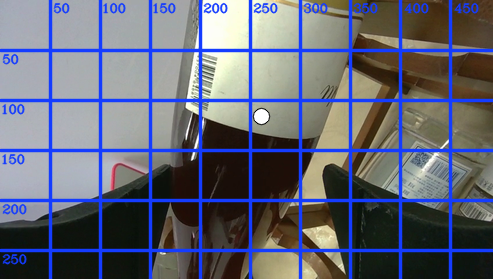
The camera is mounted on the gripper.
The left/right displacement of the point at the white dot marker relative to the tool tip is 6 millimeters right.
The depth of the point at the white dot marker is 96 millimeters.
